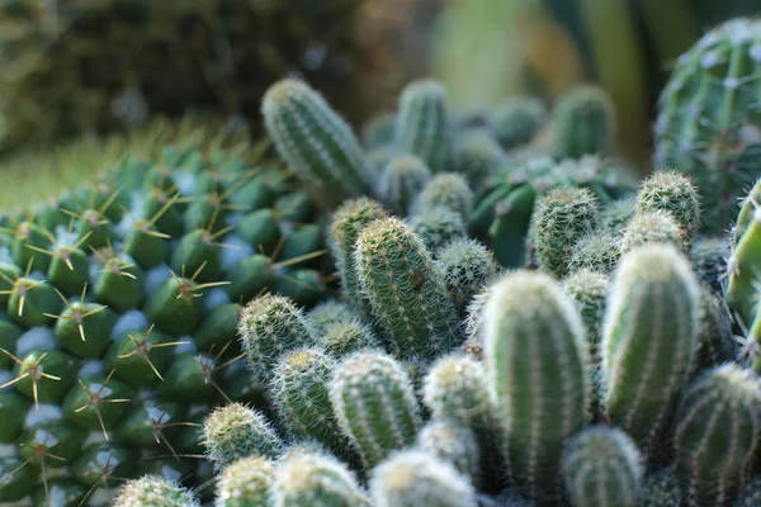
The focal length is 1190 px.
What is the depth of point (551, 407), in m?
0.209
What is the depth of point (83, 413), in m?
0.252
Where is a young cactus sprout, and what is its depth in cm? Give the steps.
Position in the image: (535, 375)
Edges: (528, 271), (546, 502)
Apparent size = sqrt((546 - 528)**2 + (502 - 271)**2) = 232 px
Physical size ~ 4.0 cm
Distance from the camera = focal length * physical size / apparent size = 1190 * 4.0 / 232 = 20.5 cm
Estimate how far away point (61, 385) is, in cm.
25.6
